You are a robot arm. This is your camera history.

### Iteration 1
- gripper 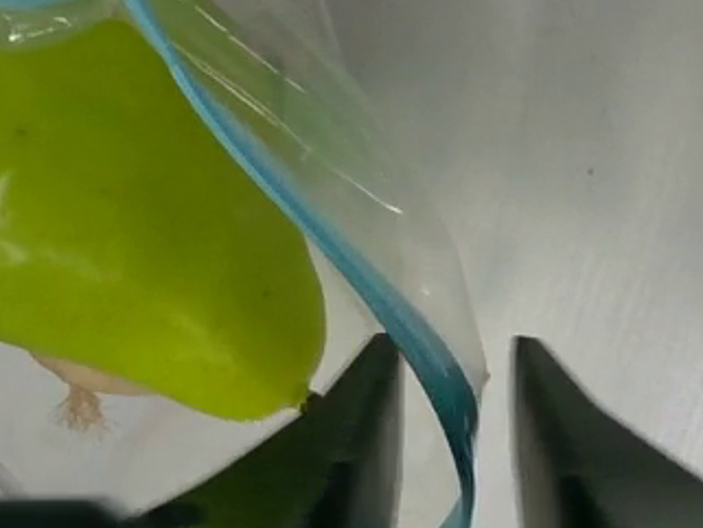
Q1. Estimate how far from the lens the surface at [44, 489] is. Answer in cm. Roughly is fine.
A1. It's roughly 38 centimeters from the lens.

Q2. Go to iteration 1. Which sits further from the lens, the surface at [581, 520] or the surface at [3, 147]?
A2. I'd go with the surface at [3, 147].

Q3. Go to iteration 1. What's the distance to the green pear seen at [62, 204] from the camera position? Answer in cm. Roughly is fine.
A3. 14 centimeters from the camera.


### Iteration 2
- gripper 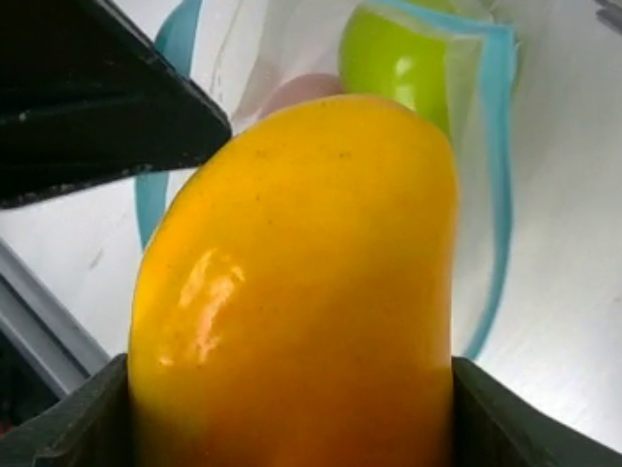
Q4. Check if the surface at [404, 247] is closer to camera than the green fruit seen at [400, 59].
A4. Yes.

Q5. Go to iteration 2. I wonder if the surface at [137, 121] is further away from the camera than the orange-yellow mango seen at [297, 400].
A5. Yes.

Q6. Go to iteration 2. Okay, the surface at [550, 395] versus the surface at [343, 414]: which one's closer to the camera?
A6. Looks like the surface at [343, 414].

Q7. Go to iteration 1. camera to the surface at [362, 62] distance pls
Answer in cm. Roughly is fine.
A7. Around 27 centimeters.

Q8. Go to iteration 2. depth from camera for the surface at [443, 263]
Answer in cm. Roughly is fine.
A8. It's 12 centimeters away.

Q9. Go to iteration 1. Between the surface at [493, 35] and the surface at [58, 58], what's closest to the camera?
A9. The surface at [58, 58], I think.

